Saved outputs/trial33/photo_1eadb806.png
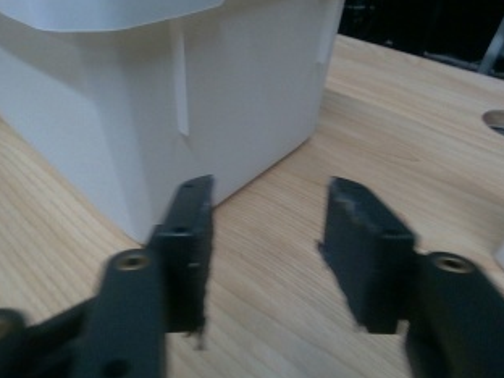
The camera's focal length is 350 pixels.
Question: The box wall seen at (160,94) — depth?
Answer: 5 inches

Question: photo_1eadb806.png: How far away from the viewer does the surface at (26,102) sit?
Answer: 7 inches

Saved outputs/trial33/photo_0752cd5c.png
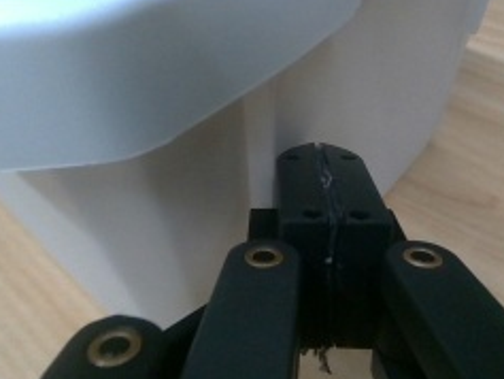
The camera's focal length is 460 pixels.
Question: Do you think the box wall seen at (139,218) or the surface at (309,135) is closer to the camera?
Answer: the box wall seen at (139,218)

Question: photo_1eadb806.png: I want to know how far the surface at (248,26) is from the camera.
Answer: 6 inches

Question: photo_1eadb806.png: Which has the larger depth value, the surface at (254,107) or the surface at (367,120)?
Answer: the surface at (367,120)

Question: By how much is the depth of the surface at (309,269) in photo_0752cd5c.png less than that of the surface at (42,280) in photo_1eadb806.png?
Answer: 4 inches

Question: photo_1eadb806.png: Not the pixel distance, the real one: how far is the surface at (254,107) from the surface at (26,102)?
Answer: 5 inches

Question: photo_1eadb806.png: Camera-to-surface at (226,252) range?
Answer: 7 inches

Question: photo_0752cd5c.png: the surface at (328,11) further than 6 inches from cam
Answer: no

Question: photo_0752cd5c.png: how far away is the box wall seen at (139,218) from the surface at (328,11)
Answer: 2 inches

